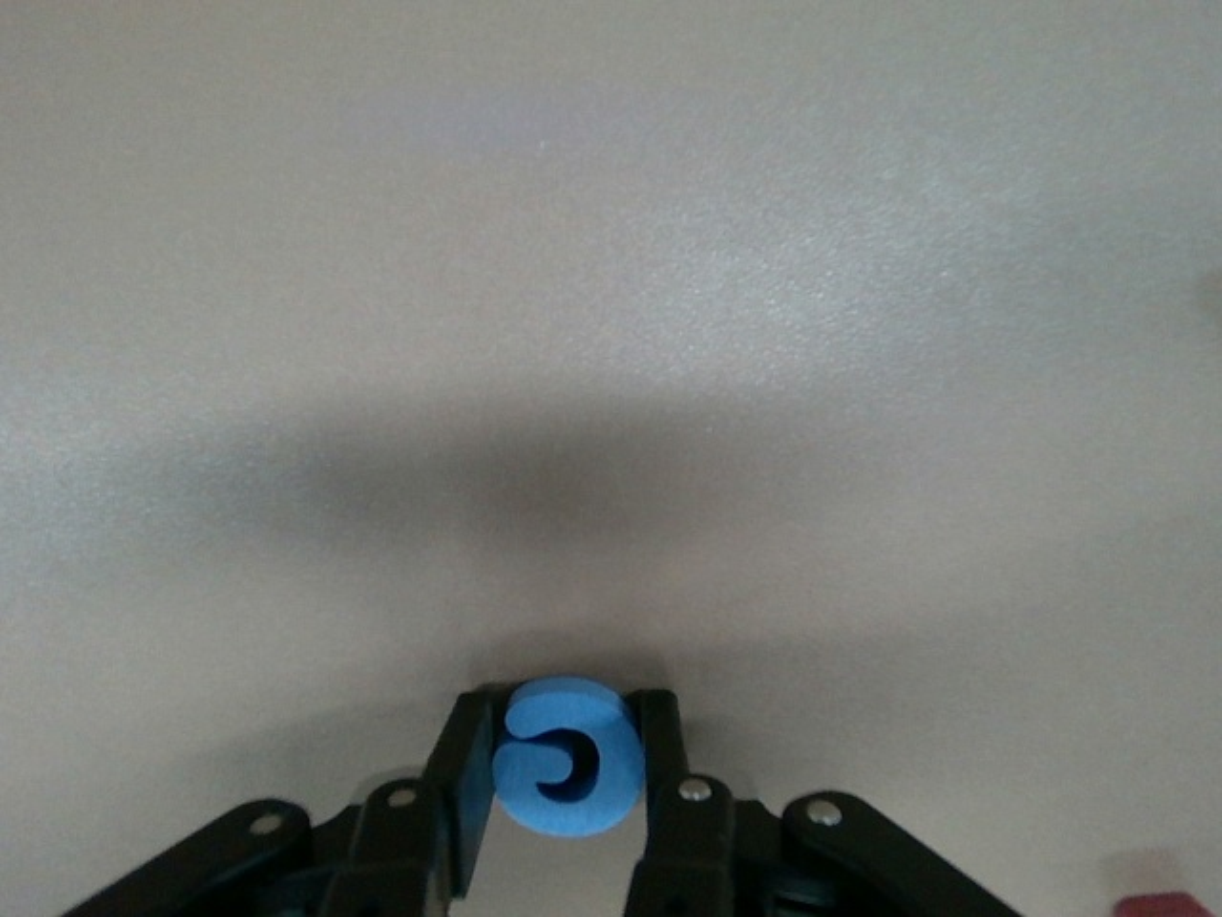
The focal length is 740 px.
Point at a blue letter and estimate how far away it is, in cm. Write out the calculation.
Pixel: (564, 761)
Opposite edges: (568, 677), (568, 837)
Size in pixels = 837 - 677 = 160 px
True size ≈ 3.2 cm
Distance = focal length · true size / size in pixels = 740 · 3.2 / 160 = 14.8 cm
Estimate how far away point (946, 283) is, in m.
0.146
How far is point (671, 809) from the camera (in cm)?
11.2
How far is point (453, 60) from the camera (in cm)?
14.5
